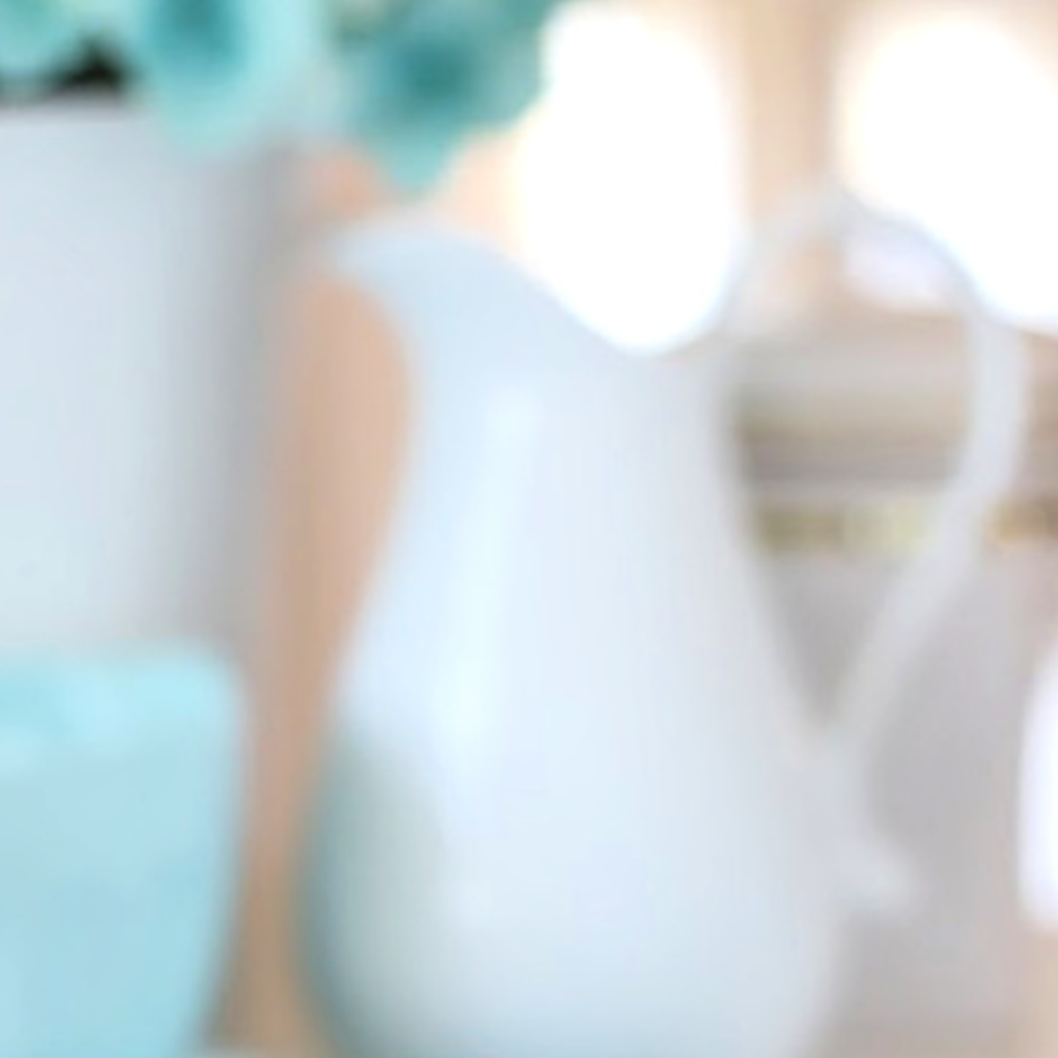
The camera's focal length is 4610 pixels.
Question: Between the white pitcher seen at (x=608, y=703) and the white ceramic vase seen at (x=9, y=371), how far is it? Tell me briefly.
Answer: Roughly 17.9 cm.

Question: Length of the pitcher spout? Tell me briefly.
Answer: It measures roughly 7.5 cm.

